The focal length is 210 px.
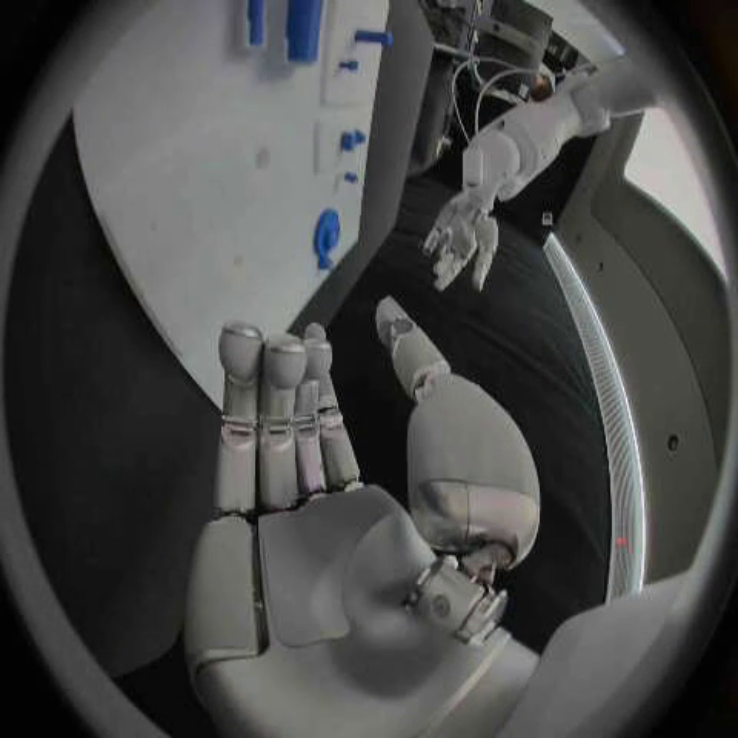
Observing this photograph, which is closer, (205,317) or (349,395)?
(205,317)

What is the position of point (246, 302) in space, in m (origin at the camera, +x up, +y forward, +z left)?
(0.051, 0.177, 0.113)

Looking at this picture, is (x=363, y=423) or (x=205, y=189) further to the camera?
(x=363, y=423)

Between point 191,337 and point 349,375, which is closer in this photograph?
point 191,337

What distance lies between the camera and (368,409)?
0.507 metres

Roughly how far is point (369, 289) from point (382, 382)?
260 millimetres

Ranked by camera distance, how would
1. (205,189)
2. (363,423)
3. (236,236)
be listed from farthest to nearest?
(363,423), (236,236), (205,189)

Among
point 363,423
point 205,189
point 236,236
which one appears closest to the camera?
point 205,189

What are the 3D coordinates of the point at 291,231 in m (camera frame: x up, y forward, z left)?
(0.120, 0.200, 0.079)

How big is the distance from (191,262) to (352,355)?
1.483 ft

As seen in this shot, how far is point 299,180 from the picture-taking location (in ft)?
0.574

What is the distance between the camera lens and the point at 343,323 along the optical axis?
0.578 m

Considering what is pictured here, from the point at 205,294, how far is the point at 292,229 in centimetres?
11.6

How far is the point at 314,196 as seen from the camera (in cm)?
21.0

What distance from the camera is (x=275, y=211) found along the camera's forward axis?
165 millimetres

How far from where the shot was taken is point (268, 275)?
7.61 inches

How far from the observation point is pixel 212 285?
5.12 inches

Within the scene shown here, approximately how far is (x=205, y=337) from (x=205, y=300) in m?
0.026

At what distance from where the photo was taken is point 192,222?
9.4cm

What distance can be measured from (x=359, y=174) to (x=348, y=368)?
35.6 centimetres

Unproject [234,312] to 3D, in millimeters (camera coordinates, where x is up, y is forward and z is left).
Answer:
(41, 165, 119)

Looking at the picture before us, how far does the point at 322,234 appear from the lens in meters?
0.255

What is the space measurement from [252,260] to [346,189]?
191mm
